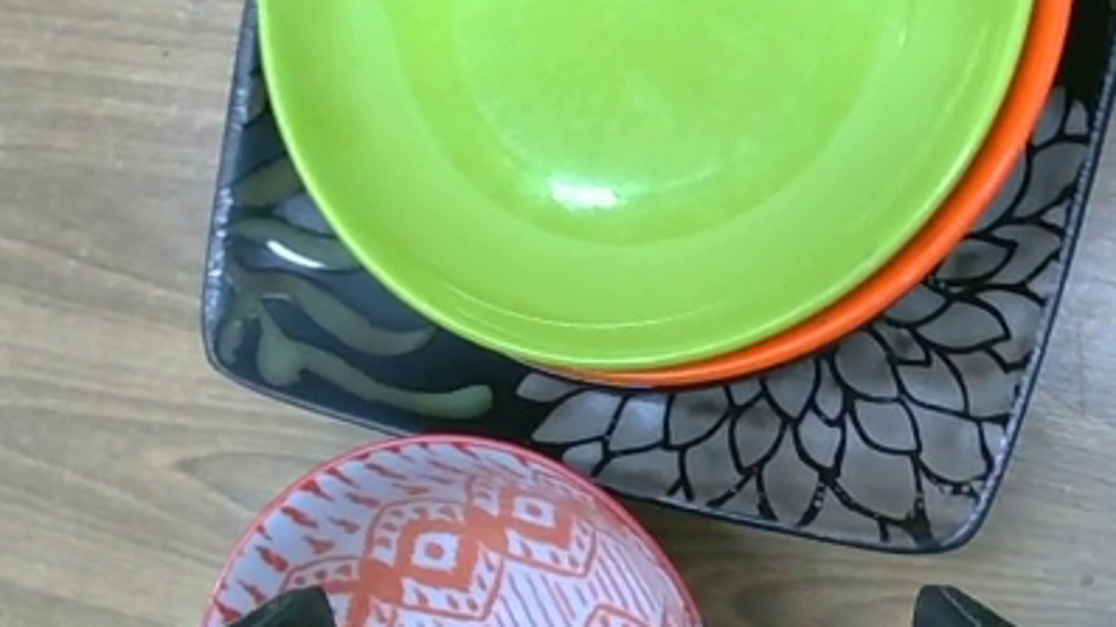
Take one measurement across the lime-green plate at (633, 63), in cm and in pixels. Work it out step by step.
True size ~ 14.4 cm
Opposite edges: (268, 80), (1010, 80)
Apparent size = 1010 - 268 = 742 px
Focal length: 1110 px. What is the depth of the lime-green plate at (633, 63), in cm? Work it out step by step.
Depth = focal length * true size / apparent size = 1110 * 14.4 / 742 = 21.5 cm
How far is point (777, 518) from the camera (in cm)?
23.5
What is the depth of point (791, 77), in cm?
20.9
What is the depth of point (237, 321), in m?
0.263
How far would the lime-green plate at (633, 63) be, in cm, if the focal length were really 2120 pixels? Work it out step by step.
Depth = focal length * true size / apparent size = 2120 * 14.4 / 742 = 41.1 cm
